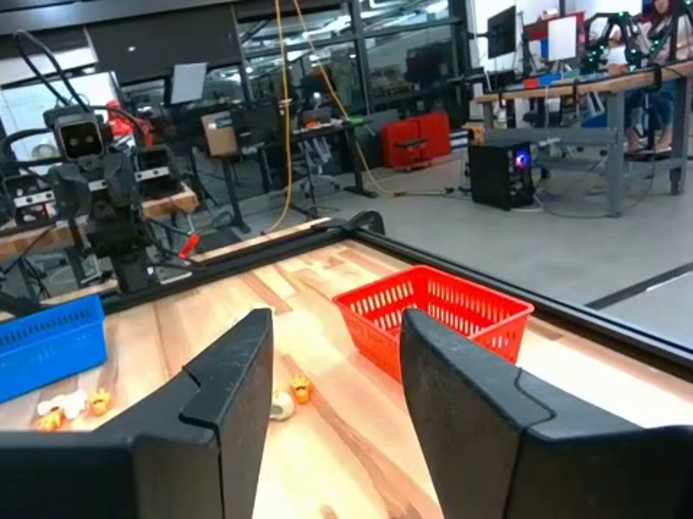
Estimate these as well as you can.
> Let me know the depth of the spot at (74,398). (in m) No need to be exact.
0.45m
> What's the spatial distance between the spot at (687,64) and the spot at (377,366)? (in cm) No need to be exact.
323cm
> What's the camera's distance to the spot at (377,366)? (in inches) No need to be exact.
18in
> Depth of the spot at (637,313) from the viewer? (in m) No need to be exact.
2.04m
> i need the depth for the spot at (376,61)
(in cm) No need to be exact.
490cm
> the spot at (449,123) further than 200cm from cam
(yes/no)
yes
